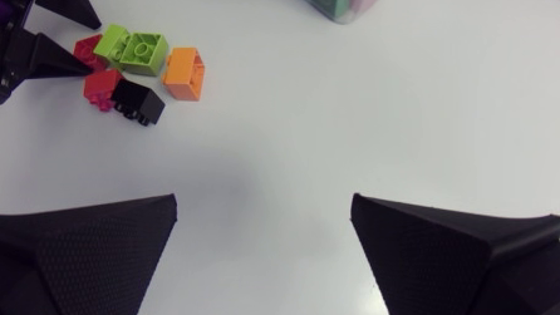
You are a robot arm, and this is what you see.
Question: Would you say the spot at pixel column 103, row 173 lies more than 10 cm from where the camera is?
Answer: yep

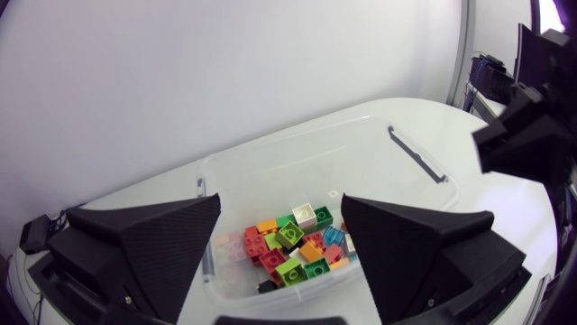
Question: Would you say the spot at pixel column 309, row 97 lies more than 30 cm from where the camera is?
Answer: yep

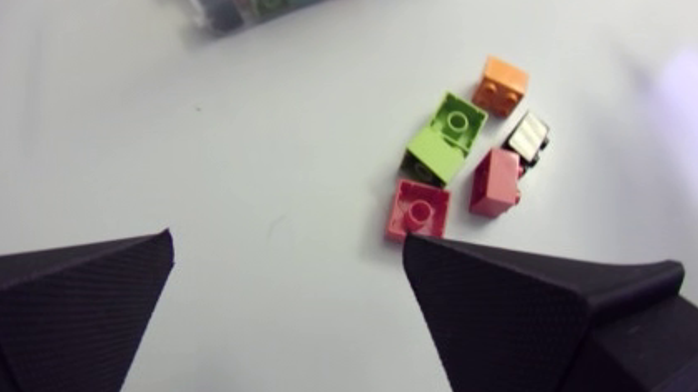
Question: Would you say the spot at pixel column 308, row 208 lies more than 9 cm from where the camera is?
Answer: yep

